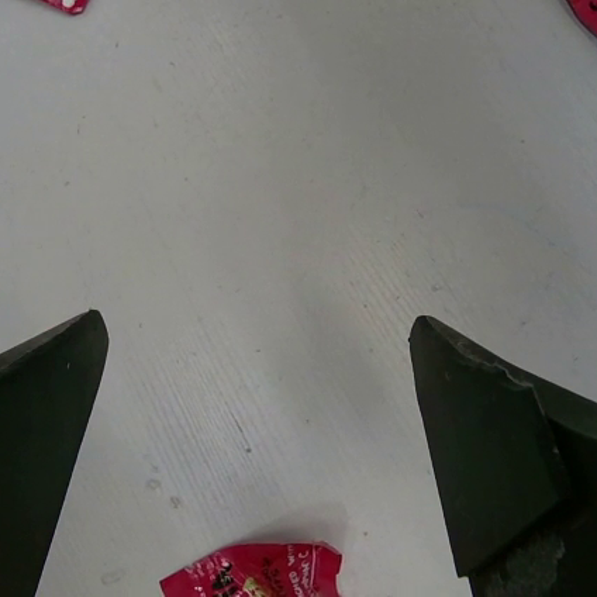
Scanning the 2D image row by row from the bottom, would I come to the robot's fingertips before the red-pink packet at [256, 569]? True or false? false
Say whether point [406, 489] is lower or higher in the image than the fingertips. lower
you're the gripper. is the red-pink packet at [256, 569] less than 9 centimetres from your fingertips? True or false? false
